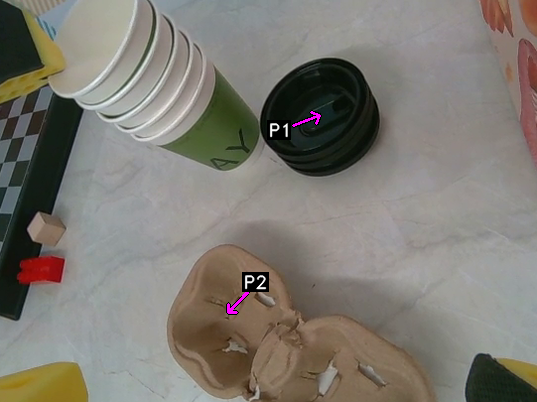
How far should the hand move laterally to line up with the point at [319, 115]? Roughly 3.6 cm to the right for the point at [319, 115].
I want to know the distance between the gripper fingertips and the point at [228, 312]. That's about 25.9 cm.
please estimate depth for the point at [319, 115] It's 32.1 cm away.
